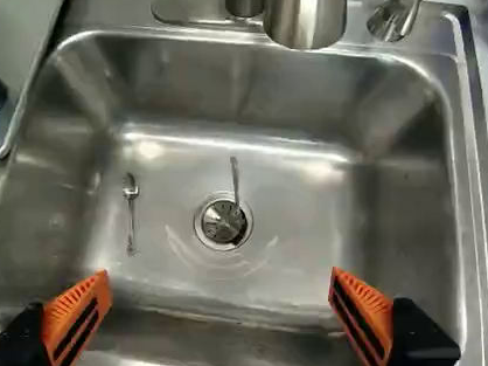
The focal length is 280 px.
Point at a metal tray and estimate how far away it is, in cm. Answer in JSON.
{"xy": [0, 1], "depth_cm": 40.8}
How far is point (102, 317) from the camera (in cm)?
17.5
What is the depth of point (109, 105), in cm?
50.7
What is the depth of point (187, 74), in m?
0.44
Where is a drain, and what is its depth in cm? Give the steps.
Pixel: (223, 227)
Endpoints: (201, 207), (246, 239)
Apparent size = √((246 - 201)² + (239 - 207)²) = 55 px
Actual size ≈ 10.7 cm
Depth = focal length × actual size / apparent size = 280 × 10.7 / 55 = 54.5 cm
